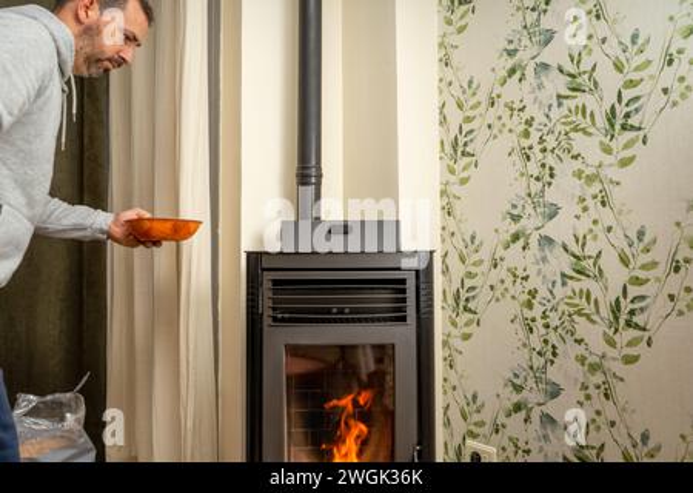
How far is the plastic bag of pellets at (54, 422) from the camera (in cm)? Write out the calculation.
Edges: (87, 372), (87, 462)
True size: about 29.4 cm
Size in pixels = 462 - 372 = 90 px
Focal length: about 700 px
Distance = focal length * true size / size in pixels = 700 * 29.4 / 90 = 228.7 cm
